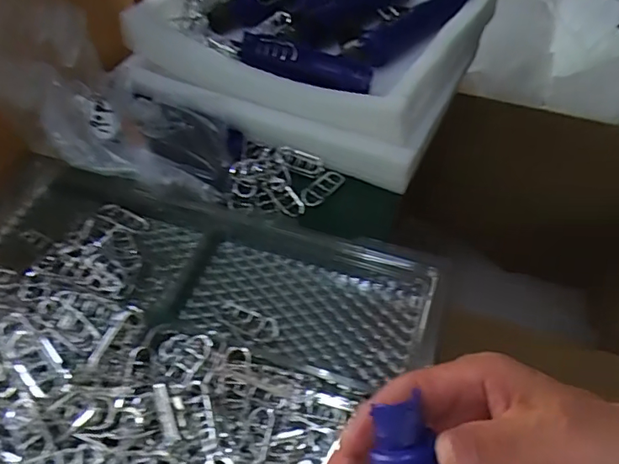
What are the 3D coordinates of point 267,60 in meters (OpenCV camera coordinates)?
(-0.047, -0.190, 0.577)

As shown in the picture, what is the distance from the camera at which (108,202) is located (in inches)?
19.95

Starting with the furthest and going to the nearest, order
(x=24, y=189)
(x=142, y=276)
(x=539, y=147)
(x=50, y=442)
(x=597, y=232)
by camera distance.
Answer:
(x=597, y=232) > (x=539, y=147) > (x=24, y=189) > (x=142, y=276) > (x=50, y=442)

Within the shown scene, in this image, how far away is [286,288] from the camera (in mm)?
455

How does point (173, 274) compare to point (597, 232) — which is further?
point (597, 232)

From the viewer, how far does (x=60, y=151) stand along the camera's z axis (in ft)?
1.60

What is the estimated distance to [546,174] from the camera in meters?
1.13

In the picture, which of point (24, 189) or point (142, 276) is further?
point (24, 189)

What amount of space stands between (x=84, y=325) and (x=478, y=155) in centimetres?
92.5

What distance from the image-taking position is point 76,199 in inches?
21.33

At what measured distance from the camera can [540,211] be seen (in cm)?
120.8

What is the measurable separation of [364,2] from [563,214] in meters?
0.80

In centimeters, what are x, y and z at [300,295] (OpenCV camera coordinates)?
(-0.8, 5.5, 45.2)

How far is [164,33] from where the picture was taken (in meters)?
0.62

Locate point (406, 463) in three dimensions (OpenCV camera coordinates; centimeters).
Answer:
(4.2, 9.9, 22.4)

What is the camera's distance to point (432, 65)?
0.53 m

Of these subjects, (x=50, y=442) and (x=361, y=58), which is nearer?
(x=50, y=442)

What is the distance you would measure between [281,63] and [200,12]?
0.17 m

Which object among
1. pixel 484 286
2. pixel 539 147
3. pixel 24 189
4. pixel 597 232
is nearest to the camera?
pixel 24 189

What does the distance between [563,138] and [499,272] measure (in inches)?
16.52

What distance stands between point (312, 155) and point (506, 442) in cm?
36.9

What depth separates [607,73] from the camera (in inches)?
39.26

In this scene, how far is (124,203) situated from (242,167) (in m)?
0.12
